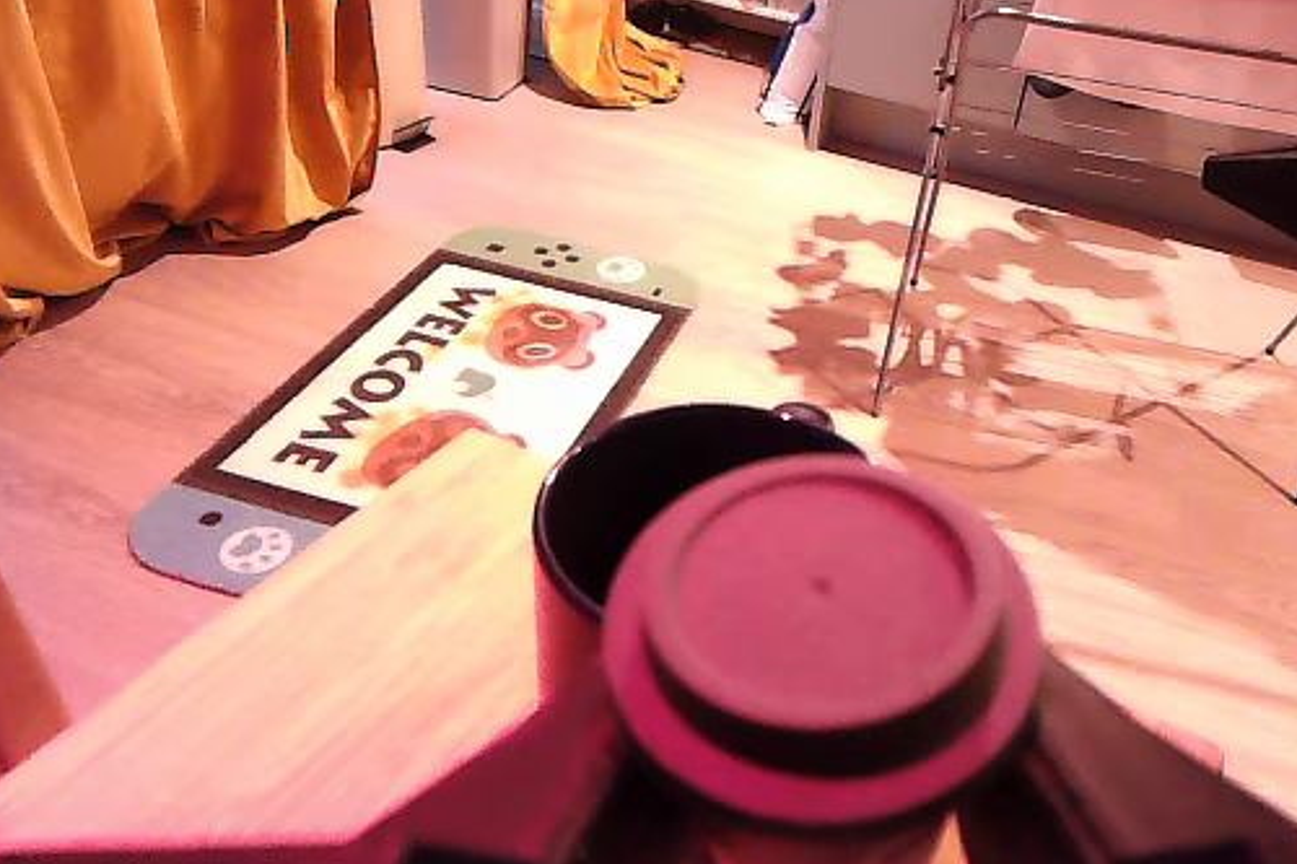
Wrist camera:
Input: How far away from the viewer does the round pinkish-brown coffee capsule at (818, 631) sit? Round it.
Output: 9 cm.
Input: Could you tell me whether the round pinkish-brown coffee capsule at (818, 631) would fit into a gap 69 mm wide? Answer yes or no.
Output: Yes.
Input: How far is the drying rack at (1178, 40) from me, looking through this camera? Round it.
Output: 156 cm.
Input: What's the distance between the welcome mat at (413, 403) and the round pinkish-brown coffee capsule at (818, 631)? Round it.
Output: 163 cm.
